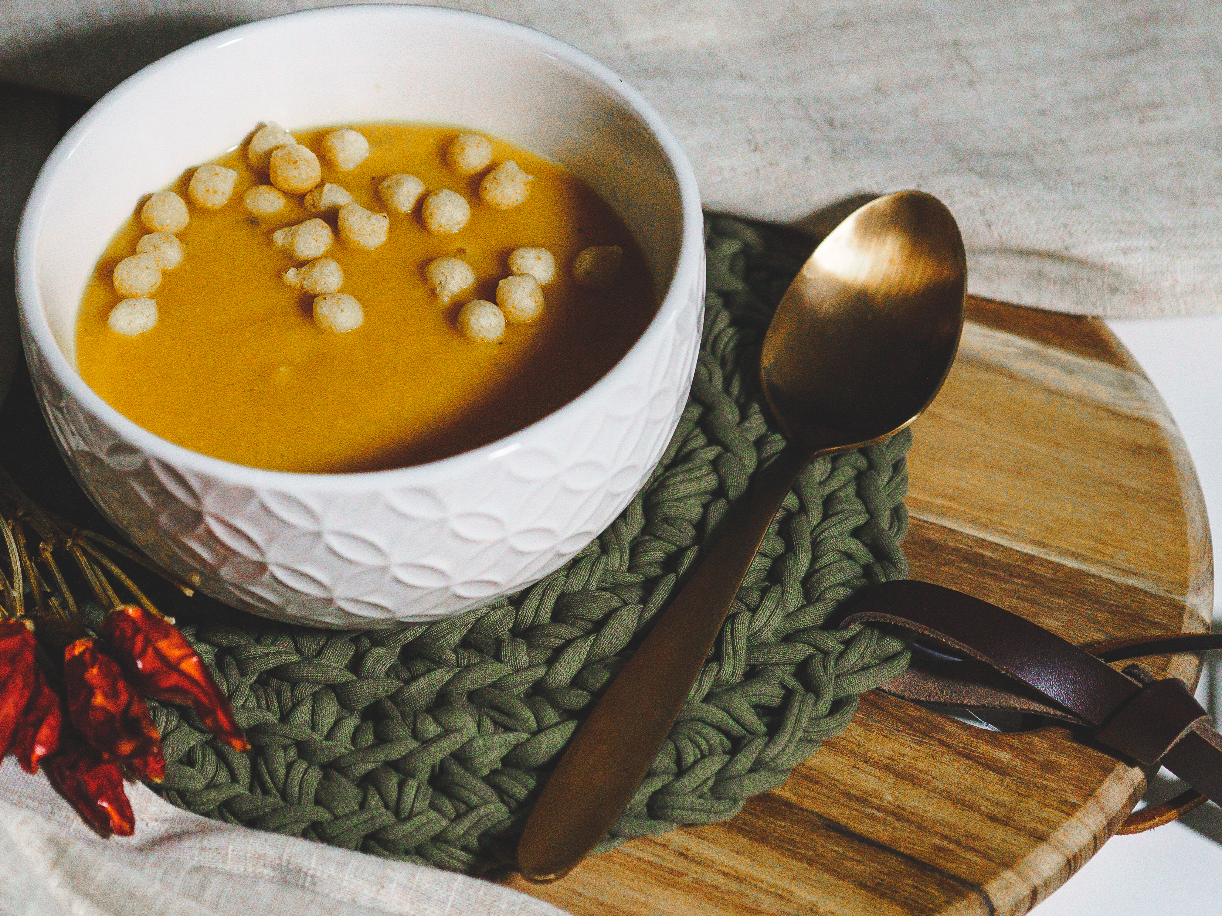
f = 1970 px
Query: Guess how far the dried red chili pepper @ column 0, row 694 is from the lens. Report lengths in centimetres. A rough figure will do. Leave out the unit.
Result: 41
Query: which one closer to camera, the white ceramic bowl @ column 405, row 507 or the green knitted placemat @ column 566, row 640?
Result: white ceramic bowl
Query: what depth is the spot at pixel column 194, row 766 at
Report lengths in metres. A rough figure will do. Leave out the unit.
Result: 0.43
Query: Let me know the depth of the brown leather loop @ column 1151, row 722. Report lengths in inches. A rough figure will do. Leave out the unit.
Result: 16
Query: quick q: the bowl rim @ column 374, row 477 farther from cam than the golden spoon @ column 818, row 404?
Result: no
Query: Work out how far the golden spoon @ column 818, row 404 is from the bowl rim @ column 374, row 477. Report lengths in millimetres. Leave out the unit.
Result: 147
